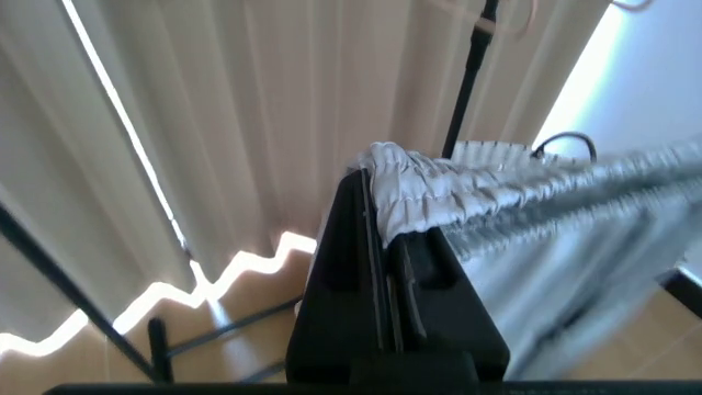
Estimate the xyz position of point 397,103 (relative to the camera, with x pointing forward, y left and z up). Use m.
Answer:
(0.969, -0.135, 0.241)

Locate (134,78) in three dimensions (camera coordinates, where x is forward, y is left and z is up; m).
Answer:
(0.640, 0.377, 0.204)

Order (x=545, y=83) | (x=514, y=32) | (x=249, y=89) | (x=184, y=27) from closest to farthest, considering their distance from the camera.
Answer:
1. (x=184, y=27)
2. (x=249, y=89)
3. (x=514, y=32)
4. (x=545, y=83)

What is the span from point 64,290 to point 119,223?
338 millimetres

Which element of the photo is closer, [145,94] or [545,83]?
[145,94]

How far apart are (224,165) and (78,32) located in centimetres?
37.3

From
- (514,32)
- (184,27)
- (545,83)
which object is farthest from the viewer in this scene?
(545,83)

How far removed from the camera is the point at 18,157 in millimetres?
658

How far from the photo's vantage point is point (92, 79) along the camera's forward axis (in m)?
0.610

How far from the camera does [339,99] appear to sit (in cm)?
89.0

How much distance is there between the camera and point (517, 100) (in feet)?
4.068

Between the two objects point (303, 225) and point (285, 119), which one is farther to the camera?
point (303, 225)

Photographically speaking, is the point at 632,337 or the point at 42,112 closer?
the point at 42,112

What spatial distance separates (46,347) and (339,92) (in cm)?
104.5

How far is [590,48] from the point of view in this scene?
1.217 metres

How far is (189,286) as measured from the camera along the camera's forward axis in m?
1.066

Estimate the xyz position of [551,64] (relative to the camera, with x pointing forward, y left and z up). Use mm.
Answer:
(1196, -678, 430)

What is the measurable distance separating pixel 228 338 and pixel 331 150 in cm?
60.1

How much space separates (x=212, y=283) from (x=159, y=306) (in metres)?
0.159

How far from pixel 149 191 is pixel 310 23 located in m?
0.507

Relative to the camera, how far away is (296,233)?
3.850ft

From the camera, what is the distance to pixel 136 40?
0.616 meters

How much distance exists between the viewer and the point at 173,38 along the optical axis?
652mm
